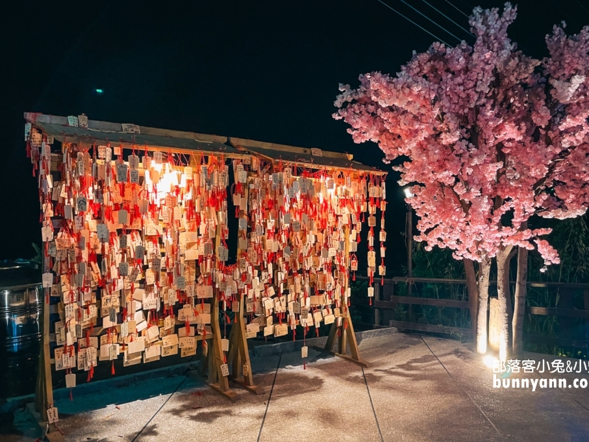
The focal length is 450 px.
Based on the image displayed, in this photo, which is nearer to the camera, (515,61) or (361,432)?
(361,432)

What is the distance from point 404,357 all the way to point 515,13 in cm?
486

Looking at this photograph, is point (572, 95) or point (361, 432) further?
point (572, 95)

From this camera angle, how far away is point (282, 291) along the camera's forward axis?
227 inches

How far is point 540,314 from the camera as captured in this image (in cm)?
704

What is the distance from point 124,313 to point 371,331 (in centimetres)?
451

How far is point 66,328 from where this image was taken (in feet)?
13.7

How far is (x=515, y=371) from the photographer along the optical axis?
580 cm

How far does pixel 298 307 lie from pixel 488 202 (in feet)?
9.45

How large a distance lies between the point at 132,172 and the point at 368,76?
359 centimetres

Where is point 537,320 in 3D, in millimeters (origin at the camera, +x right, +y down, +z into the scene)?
(4574, 1885, 8512)

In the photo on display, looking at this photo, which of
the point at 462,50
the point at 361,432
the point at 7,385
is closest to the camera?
the point at 361,432

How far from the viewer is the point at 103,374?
232 inches

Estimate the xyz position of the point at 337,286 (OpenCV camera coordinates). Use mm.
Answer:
(601, 922, 6338)

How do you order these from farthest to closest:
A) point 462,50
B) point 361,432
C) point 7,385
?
point 462,50 → point 7,385 → point 361,432

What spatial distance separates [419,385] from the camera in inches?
212

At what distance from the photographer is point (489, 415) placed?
4492 millimetres

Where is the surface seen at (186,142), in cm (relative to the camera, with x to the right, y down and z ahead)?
(-118, -86, 495)

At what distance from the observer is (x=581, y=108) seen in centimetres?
558

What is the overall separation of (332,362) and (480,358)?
2.11 m

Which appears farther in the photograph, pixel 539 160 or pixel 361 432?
pixel 539 160

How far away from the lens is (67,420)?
174 inches

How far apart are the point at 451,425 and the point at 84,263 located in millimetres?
3747
